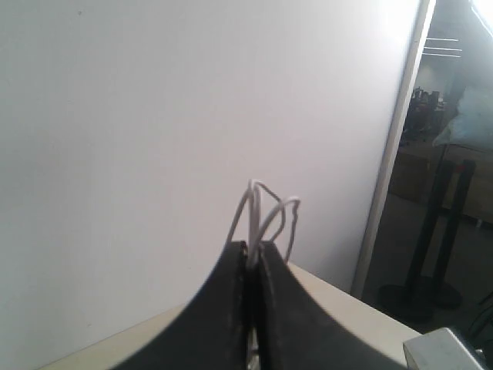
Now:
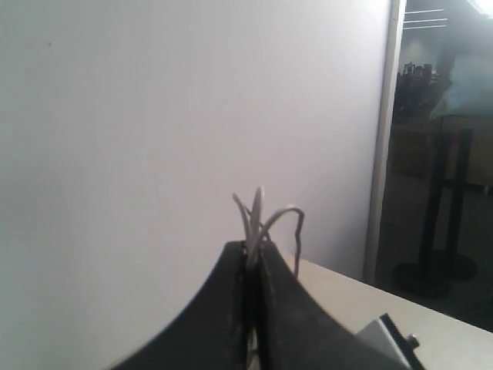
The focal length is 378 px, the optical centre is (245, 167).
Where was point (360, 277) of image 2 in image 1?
[348, 291]
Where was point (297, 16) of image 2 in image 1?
[324, 25]
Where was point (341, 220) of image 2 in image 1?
[338, 232]
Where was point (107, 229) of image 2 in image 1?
[112, 208]
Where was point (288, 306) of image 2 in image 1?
on the gripper
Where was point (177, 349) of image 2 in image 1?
on the gripper
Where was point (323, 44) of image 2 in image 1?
[345, 56]
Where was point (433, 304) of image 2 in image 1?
[414, 329]
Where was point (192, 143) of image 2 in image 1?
[206, 135]
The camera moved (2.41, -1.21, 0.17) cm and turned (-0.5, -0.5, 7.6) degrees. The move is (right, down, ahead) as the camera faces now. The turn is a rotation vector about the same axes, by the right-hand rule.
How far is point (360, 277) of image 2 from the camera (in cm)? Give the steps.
Same point in image 1: (348, 291)
Lens distortion: small
Without the rotation = (348, 291) rotated by (0.5, 0.5, -7.6) degrees = (367, 273)
Shift in x = 367 - 360 = 7 px, too small to triangulate
Depth ≈ 151.4 cm
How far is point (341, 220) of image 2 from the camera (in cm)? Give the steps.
Same point in image 1: (338, 232)
Lens distortion: small
Without the rotation = (338, 232) rotated by (0.5, 0.5, -7.6) degrees = (349, 216)
Shift in x = 349 - 341 = 8 px, too small to triangulate
Depth ≈ 129.9 cm
